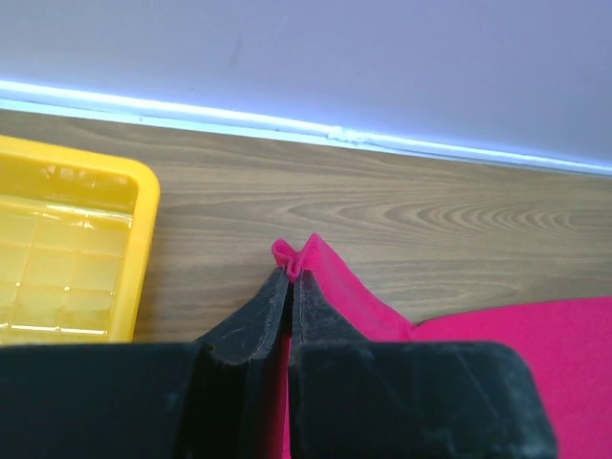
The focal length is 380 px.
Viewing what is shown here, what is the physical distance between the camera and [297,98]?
1.024ft

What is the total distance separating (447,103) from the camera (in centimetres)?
33.2

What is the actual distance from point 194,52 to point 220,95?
0.05 meters

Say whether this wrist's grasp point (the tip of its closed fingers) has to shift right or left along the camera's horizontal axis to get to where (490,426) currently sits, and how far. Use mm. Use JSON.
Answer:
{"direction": "right", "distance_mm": 20}

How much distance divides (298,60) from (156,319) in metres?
0.21

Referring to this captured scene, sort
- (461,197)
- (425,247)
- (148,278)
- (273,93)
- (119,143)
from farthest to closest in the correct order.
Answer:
(461,197), (425,247), (273,93), (119,143), (148,278)

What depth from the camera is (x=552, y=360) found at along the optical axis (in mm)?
340

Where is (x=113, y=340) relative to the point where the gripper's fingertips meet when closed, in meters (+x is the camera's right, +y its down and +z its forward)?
(-0.095, 0.038, 0.042)

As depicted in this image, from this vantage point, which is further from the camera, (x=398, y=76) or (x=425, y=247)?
(x=425, y=247)

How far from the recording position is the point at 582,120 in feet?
1.23

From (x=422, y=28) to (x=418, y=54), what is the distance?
0.95 inches

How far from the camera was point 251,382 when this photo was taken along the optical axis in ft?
0.16

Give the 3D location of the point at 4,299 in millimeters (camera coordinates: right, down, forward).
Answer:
(-187, 40, 227)

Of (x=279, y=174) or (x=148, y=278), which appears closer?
(x=148, y=278)

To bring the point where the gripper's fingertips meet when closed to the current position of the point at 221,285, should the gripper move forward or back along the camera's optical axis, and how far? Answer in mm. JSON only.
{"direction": "forward", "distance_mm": 126}

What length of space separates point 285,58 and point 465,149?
227 mm

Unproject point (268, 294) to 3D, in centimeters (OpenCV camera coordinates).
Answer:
(-1.2, 1.8, 11.3)

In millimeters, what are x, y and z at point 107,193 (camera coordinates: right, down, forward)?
(-127, -26, 235)

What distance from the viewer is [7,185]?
0.23 meters

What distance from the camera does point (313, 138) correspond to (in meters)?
0.34

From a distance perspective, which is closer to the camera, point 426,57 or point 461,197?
point 426,57

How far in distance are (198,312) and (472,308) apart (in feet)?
0.80

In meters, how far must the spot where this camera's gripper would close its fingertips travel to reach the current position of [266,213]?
0.16

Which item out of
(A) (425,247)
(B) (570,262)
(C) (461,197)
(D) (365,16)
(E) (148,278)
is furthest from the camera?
(B) (570,262)

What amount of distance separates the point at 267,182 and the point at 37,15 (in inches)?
7.03

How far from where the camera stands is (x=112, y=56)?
0.26 metres

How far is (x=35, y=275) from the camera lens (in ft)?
0.77
